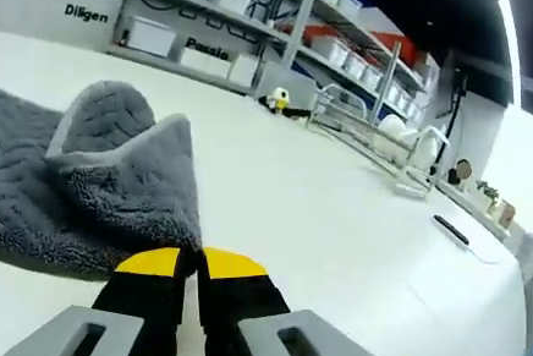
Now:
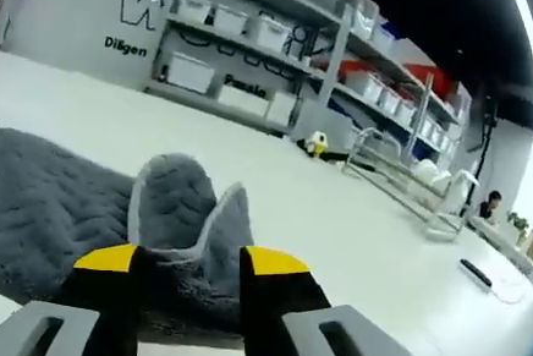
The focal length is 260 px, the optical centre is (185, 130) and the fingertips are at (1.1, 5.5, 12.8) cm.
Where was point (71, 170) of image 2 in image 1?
[9, 109]
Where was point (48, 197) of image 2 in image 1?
out of view
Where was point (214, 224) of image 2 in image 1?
[144, 143]
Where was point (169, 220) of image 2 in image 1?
[99, 142]
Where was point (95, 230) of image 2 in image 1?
[21, 158]
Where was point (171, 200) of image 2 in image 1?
[105, 122]
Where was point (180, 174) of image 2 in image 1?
[118, 98]
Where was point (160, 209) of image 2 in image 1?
[92, 131]
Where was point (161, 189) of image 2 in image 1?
[97, 111]
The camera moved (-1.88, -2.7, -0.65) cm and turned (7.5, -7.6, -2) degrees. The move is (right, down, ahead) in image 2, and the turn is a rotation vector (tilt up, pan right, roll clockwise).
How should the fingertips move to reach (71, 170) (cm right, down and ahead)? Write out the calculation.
Same point in image 1: (9, 109)
Lens distortion: too large to triangulate
Estimated depth ≈ 21.4 cm
Right of the camera ≈ -10.2 cm
Down from the camera ≈ 3.6 cm
From the fingertips = (right, down, depth) − fingertips = (-10.2, 3.6, 21.4) − (1.1, 5.5, 12.8) = (-11.3, -1.9, 8.6) cm
Would closing now pinch that exact spot? no
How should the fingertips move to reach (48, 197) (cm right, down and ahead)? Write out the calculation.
Same point in image 1: out of view, so can't triangulate
Estimated depth ≈ 16.8 cm
Right of the camera ≈ -10.2 cm
Down from the camera ≈ 5.0 cm
From the fingertips = (right, down, depth) − fingertips = (-10.2, 5.0, 16.8) − (1.1, 5.5, 12.8) = (-11.3, -0.5, 4.0) cm
Would closing now pinch that exact spot? no
